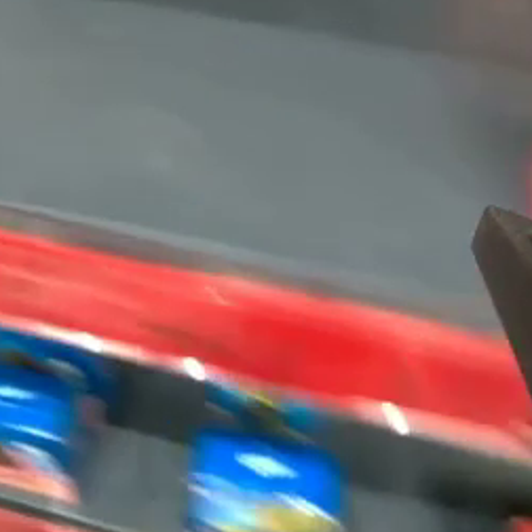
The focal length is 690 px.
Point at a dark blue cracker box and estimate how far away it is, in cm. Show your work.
Location: (267, 486)
Endpoints: (191, 487), (343, 516)
Apparent size = sqrt((343 - 191)^2 + (516 - 487)^2) = 155 px
Actual size ≈ 9.9 cm
Depth = focal length * actual size / apparent size = 690 * 9.9 / 155 = 44.1 cm
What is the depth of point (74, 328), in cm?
28.4
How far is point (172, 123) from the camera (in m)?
0.31
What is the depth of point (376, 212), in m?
0.28
